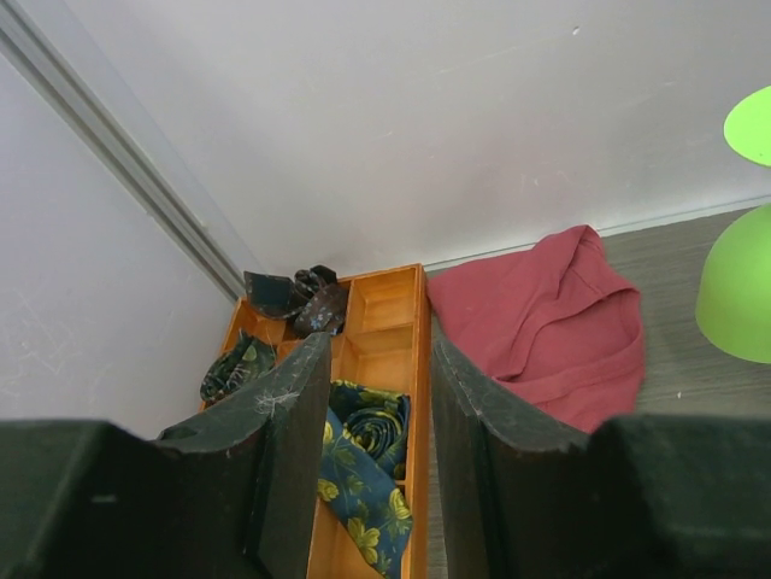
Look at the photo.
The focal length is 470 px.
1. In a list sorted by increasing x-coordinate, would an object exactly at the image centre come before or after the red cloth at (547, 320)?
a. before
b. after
a.
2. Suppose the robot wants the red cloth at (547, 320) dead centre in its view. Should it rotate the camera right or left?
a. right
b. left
a.
